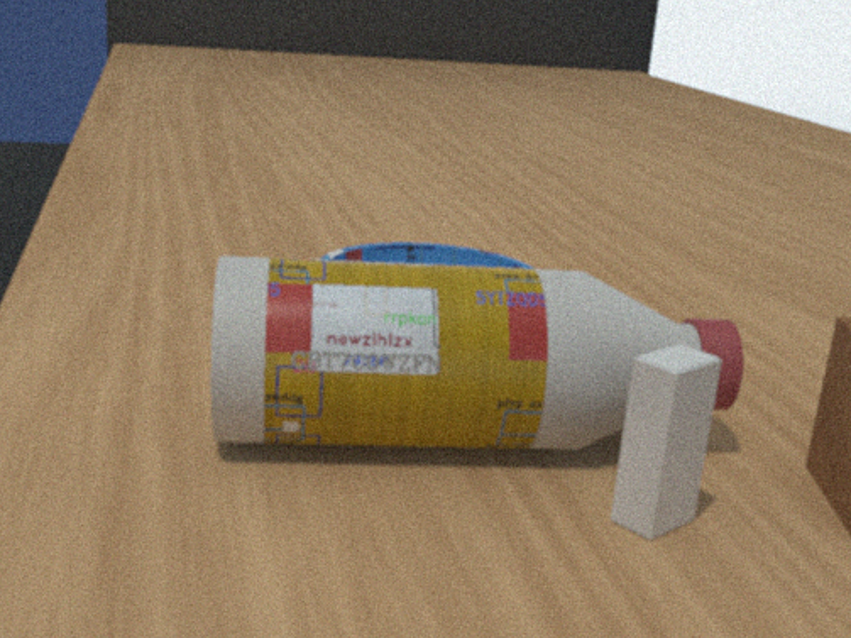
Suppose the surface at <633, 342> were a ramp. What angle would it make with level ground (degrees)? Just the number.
59
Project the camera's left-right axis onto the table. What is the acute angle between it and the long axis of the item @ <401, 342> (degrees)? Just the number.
5
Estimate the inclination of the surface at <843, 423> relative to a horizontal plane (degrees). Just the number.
90
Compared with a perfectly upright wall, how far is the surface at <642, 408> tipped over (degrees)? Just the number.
0
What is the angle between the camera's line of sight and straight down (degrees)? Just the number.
72
